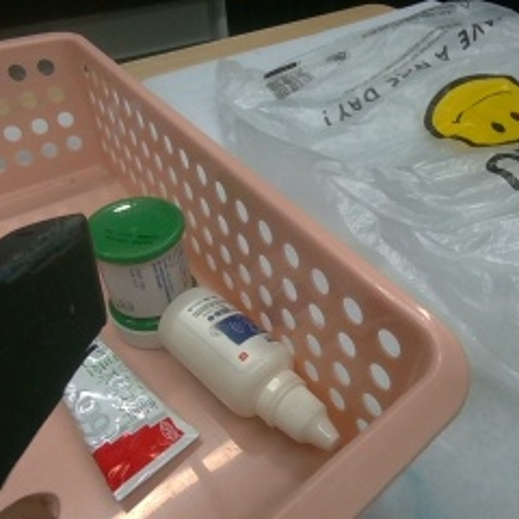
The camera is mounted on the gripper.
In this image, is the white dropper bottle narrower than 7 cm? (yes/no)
yes
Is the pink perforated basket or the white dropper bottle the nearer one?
the white dropper bottle
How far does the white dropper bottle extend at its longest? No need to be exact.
8 cm
